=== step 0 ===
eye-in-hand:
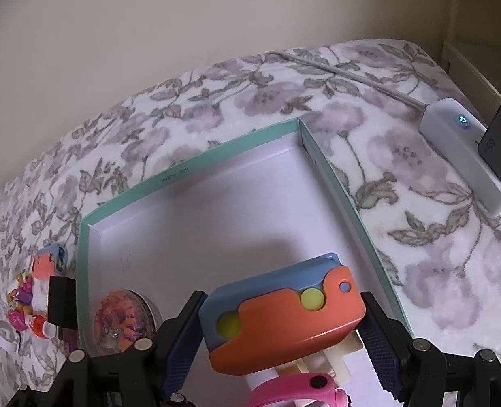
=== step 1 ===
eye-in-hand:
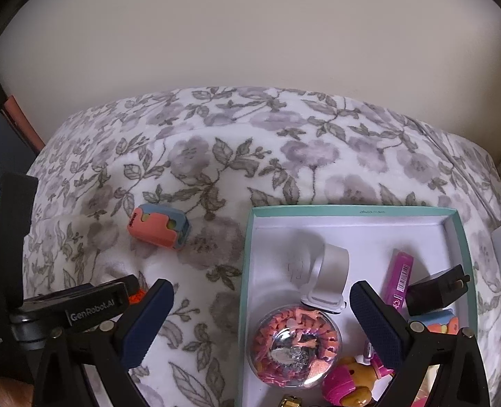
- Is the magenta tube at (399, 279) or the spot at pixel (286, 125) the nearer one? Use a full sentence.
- Of the spot at pixel (286, 125) and the magenta tube at (399, 279), the one nearer the lens is the magenta tube at (399, 279).
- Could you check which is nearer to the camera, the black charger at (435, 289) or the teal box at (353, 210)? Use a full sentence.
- Measured from the camera, the closer of the black charger at (435, 289) and the teal box at (353, 210) is the black charger.
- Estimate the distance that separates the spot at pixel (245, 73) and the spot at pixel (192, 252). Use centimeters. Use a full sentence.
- A string stretched from the spot at pixel (245, 73) to the spot at pixel (192, 252) would measure 33.1 cm.
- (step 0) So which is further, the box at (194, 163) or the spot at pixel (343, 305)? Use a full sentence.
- Ranking the box at (194, 163) and the spot at pixel (343, 305) by depth, the farther comes out as the box at (194, 163).
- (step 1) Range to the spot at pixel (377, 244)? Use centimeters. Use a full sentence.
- Seen from the camera, the spot at pixel (377, 244) lies at a depth of 17.8 cm.
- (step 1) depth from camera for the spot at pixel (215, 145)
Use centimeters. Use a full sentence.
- From where the picture was taken, the spot at pixel (215, 145) is about 27.8 cm away.
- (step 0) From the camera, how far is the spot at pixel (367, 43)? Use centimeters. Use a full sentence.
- The spot at pixel (367, 43) lies at roughly 29.3 cm from the camera.
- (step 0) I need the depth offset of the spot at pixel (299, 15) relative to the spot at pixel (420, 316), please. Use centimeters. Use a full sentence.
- The spot at pixel (299, 15) is more remote from the camera than the spot at pixel (420, 316) by 17.3 cm.
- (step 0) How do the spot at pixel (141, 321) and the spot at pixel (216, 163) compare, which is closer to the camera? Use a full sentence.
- The nearer to the camera, of the spot at pixel (141, 321) and the spot at pixel (216, 163), is the spot at pixel (141, 321).
